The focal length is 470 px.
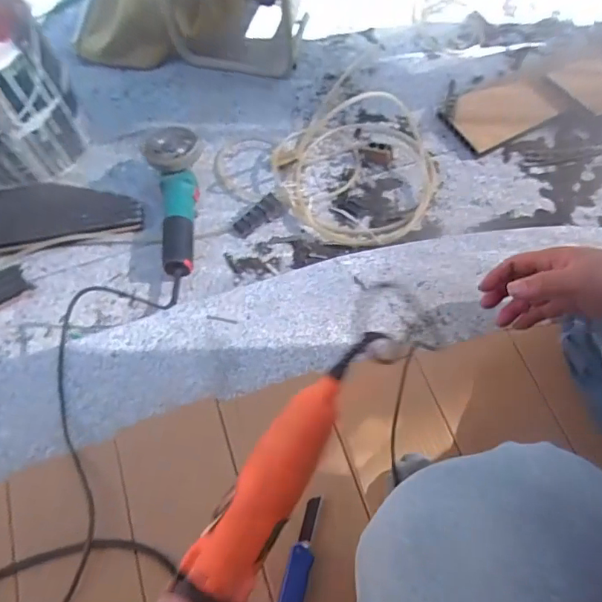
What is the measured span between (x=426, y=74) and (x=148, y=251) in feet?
2.571

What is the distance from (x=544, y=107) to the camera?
1.066 meters

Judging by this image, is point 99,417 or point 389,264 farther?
point 389,264

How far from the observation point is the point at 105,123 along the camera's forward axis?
45.43 inches

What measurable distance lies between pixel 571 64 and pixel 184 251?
1.002 meters

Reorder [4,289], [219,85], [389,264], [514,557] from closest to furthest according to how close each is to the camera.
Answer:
[514,557] < [389,264] < [4,289] < [219,85]

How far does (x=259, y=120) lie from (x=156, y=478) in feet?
2.649

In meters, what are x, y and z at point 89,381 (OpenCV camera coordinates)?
(-0.333, 0.131, 0.769)

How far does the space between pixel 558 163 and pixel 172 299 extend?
84.9cm

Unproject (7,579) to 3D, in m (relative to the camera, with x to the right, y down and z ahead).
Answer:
(-0.380, 0.362, 0.612)

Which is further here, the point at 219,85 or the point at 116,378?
the point at 219,85

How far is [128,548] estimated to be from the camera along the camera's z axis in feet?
2.016

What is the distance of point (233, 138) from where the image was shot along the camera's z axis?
110.2 cm

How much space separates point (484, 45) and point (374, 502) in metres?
1.164

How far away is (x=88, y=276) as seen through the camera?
0.946m

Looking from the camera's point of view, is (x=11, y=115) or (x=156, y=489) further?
(x=11, y=115)

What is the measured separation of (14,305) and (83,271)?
13.7 centimetres

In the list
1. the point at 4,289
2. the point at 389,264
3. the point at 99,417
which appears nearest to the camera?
the point at 99,417

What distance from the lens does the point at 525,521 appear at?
157mm

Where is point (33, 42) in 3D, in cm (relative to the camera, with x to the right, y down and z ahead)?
(-47.3, -45.6, 92.9)

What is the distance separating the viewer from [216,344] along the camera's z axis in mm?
780

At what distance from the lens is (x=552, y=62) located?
115.2 cm

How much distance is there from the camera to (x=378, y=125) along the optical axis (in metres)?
1.093
